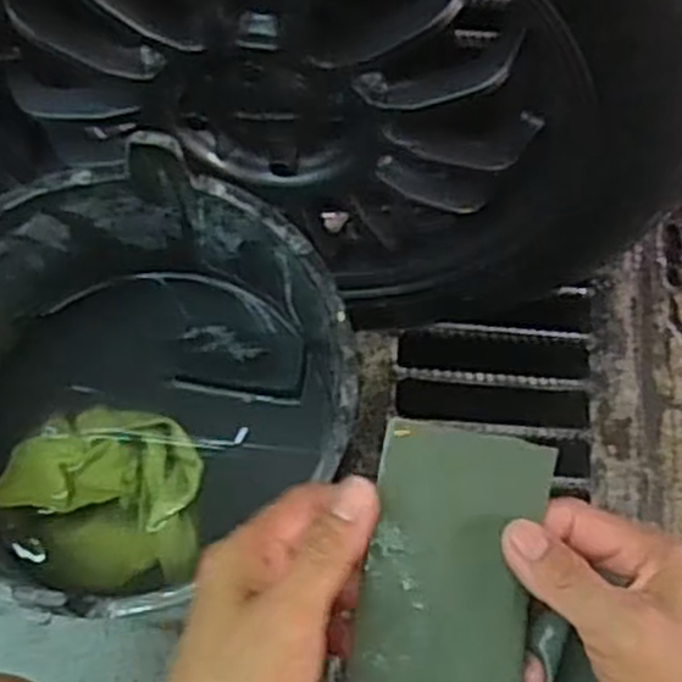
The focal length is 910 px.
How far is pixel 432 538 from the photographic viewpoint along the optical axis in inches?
14.32

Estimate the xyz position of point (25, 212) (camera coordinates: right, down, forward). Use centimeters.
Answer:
(-21.6, -8.6, 64.7)

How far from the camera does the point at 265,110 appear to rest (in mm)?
659

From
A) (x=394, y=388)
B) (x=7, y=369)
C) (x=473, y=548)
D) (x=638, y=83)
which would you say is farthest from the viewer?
(x=394, y=388)

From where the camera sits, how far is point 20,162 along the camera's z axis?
718mm

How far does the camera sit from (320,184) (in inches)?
27.23

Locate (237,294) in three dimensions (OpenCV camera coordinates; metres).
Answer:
(-0.080, -0.034, 0.717)

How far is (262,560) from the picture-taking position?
35.8 centimetres

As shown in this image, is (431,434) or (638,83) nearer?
(431,434)

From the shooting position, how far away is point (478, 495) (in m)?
0.363

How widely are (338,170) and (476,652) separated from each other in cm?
40.9

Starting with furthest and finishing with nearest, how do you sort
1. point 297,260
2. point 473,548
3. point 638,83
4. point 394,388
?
point 394,388 > point 297,260 > point 638,83 > point 473,548

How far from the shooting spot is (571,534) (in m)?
0.367

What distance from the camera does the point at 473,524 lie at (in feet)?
1.191

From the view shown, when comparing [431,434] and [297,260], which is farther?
[297,260]

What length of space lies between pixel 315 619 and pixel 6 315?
0.452 meters

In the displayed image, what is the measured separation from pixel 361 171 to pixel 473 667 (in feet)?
1.334

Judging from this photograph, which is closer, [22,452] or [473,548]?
[473,548]

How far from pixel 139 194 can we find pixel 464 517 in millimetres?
389

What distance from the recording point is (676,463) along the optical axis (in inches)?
33.88

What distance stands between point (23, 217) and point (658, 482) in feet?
1.983

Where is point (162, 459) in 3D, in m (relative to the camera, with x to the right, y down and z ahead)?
(-0.139, 0.094, 0.712)

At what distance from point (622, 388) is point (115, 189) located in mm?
522
